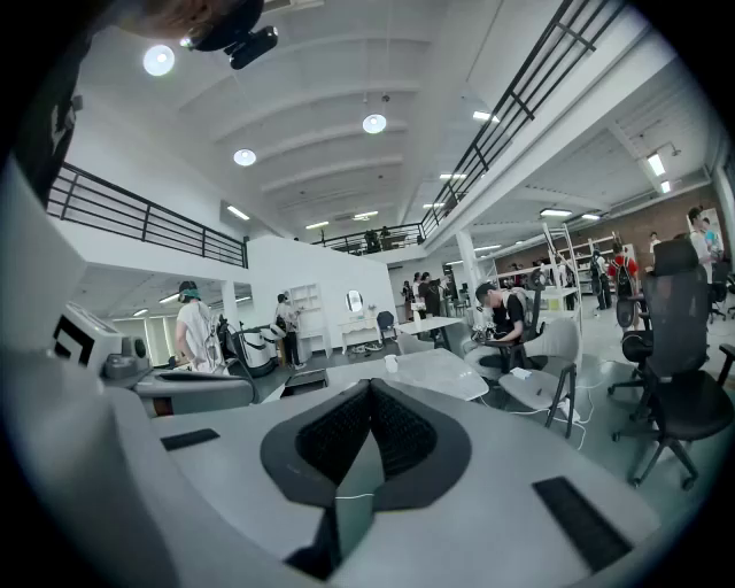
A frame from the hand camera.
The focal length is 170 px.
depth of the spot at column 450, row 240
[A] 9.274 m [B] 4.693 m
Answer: B
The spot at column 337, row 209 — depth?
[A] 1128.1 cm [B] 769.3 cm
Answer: B
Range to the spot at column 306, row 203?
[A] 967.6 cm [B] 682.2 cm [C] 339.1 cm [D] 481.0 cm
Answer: B
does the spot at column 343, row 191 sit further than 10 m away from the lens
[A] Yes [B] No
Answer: B
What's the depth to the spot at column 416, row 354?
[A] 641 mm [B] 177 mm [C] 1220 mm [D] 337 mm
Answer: C
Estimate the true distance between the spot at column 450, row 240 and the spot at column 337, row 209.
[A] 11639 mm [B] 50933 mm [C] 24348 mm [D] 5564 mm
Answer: D
